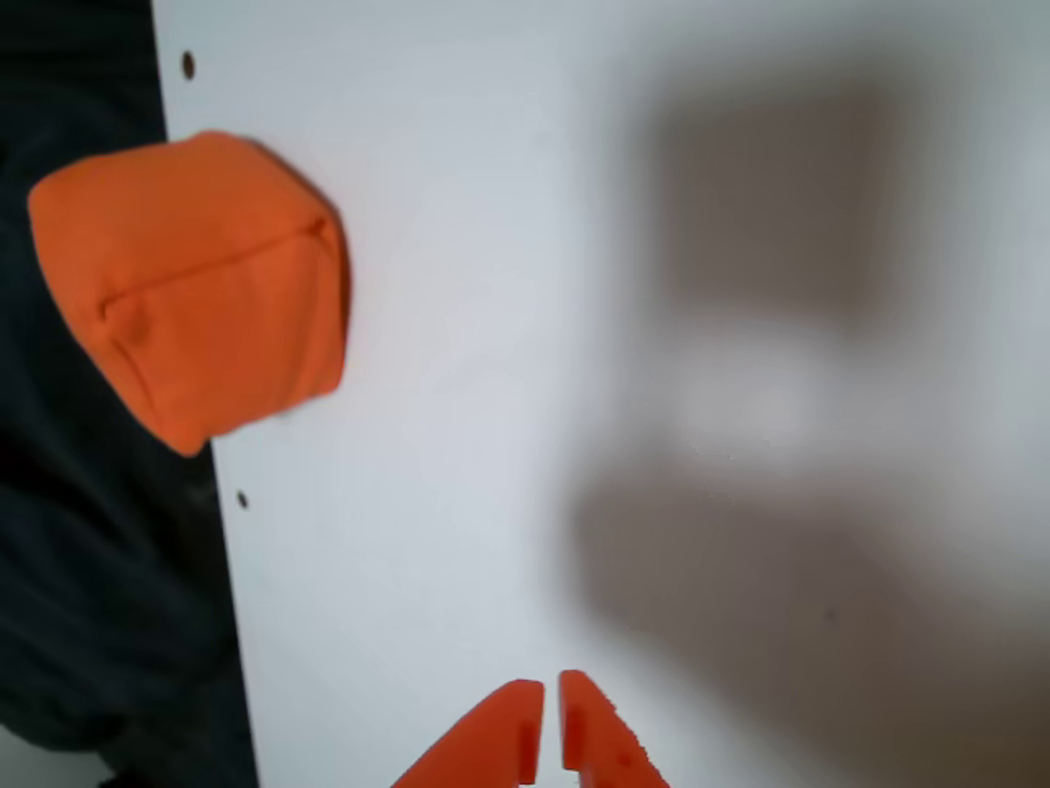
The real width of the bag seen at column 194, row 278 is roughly 2.6in.
